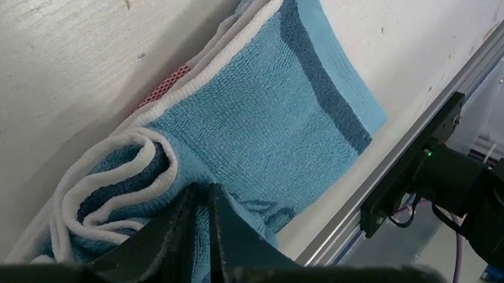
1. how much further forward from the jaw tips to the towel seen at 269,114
2.9cm.
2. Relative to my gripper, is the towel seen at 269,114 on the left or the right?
Right.
